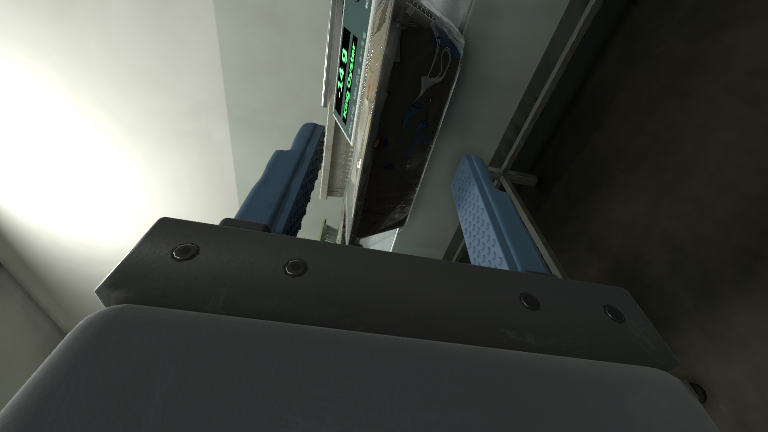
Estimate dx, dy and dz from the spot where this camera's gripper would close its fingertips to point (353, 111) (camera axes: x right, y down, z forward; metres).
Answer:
(-0.040, -0.094, 0.206)

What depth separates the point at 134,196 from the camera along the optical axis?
1486 mm

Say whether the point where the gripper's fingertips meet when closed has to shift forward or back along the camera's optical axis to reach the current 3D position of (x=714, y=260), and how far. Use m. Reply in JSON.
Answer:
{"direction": "forward", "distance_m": 0.531}

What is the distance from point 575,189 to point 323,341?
1295 millimetres

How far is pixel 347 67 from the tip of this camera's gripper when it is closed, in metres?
0.261

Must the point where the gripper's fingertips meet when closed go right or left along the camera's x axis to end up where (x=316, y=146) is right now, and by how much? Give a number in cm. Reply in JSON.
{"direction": "left", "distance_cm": 3.2}

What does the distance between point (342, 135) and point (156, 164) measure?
107.9cm

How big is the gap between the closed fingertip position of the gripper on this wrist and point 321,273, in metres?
0.100

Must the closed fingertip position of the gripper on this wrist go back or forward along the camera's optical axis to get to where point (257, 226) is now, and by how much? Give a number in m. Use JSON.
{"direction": "back", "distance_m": 0.071}

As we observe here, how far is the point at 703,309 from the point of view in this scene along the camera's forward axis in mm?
688

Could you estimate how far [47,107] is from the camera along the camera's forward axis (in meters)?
1.199

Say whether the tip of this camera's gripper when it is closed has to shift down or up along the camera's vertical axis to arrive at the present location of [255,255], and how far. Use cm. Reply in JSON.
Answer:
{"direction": "down", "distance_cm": 3.7}

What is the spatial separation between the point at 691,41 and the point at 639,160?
31.7 centimetres

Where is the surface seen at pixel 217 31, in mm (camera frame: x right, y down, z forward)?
(-575, -638, 1042)

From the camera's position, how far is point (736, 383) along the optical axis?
0.616 metres

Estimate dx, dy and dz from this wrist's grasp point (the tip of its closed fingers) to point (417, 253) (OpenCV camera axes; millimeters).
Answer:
(22, 58, 82)

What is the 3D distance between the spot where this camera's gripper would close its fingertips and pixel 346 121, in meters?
0.254

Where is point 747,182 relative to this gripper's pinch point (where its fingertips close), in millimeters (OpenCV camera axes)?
(774, -43, 495)

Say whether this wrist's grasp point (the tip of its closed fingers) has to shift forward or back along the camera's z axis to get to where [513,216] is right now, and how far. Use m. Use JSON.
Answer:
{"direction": "back", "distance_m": 0.037}

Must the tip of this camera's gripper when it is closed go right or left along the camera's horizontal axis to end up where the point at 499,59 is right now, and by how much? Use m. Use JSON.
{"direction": "right", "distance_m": 0.051}
